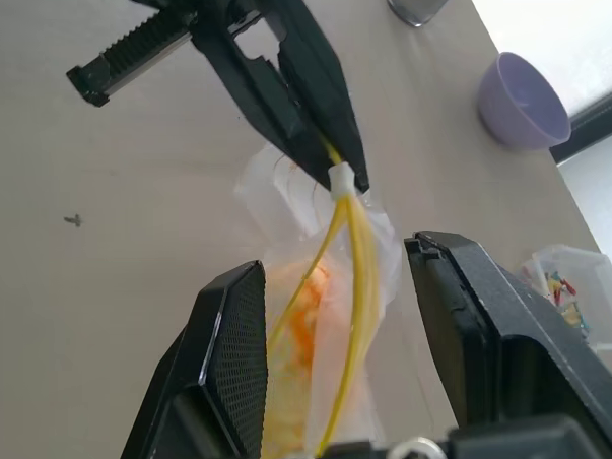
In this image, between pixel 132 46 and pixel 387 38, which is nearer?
pixel 132 46

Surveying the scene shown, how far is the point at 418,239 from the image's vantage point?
0.292ft

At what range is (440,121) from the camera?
1.519 ft

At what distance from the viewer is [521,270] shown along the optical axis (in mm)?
432

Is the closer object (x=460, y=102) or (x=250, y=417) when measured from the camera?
(x=250, y=417)

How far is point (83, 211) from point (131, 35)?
0.354 feet

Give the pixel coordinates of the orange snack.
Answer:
(301, 322)

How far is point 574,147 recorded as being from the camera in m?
0.79

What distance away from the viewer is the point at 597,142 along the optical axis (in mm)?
769

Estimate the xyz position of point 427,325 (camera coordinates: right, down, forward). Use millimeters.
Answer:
(25, 20, 83)

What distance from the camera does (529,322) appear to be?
2.42 inches

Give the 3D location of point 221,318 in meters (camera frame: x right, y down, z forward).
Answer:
(-0.015, 0.016, 0.073)

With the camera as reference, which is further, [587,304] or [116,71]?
[587,304]

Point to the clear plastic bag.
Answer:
[330, 291]

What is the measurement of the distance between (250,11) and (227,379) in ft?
0.41

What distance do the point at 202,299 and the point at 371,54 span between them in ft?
1.41

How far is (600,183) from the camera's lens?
0.77 metres

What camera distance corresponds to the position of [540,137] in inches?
19.82
